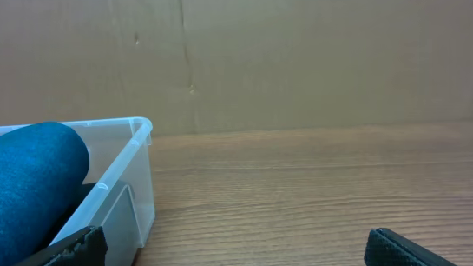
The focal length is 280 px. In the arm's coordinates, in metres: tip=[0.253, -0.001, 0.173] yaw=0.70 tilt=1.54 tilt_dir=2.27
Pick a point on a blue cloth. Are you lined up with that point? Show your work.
Blue cloth: at (22, 169)
Where the gripper would land if lowered straight down: below the picture
Offset right in the picture ≈ -0.178 m
Offset up in the picture ≈ 0.124 m
Picture right, in the arm's axes = (cos(yaw), sin(yaw)) = (cos(0.70), sin(0.70)) = (0.765, 0.644)
Picture up, in the arm's axes = (-sin(yaw), cos(yaw)) = (-0.644, 0.765)
Move = offset right * picture right + offset up * picture up = -0.178 * (0.765, 0.644) + 0.124 * (-0.644, 0.765) = (-0.216, -0.020) m
Target = tip + move = (0.253, -0.001) + (-0.216, -0.020) = (0.037, -0.021) m
Length of the move = sqrt((-0.216)^2 + (-0.020)^2) = 0.217 m
Lined up (within 0.02 m)? 0.217 >= 0.02, so no
